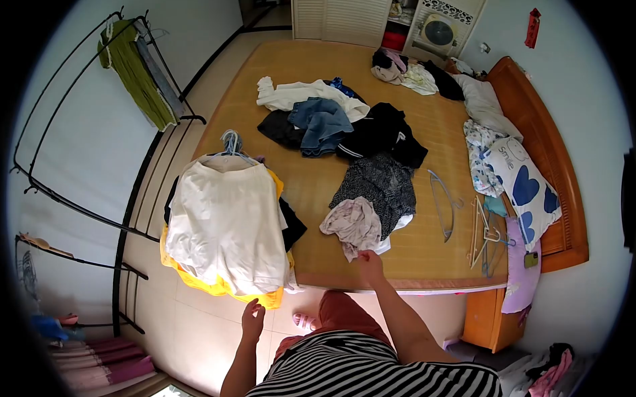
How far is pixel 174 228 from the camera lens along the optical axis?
2.102 ft

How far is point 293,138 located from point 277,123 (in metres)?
0.139

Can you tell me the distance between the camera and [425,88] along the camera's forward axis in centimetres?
120.6

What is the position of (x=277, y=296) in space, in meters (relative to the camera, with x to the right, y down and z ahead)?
(-0.162, 0.392, 0.752)

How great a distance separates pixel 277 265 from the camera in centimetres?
68.0

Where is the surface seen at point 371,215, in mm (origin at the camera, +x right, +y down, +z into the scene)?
(213, 69, 803)

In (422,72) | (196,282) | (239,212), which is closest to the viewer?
(239,212)

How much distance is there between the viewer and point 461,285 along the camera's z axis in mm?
776

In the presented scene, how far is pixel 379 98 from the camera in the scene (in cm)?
110.7

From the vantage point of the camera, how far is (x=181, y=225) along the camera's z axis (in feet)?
2.125

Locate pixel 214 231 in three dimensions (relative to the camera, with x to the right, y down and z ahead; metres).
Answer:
(-0.359, 0.115, 0.652)

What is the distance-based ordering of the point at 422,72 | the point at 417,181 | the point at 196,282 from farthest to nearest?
1. the point at 422,72
2. the point at 417,181
3. the point at 196,282

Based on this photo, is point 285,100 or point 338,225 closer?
point 338,225

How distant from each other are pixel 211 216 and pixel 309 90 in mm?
806

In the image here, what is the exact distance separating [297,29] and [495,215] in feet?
8.967

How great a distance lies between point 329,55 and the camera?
120.1 centimetres

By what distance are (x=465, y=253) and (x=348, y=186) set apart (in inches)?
27.18

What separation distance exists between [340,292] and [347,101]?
0.895 m

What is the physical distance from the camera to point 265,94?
1.029m

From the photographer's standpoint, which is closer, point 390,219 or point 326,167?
point 390,219

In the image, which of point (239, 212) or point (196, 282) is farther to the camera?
point (196, 282)

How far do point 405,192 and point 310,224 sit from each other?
1.473ft

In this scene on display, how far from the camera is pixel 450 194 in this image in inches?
36.11
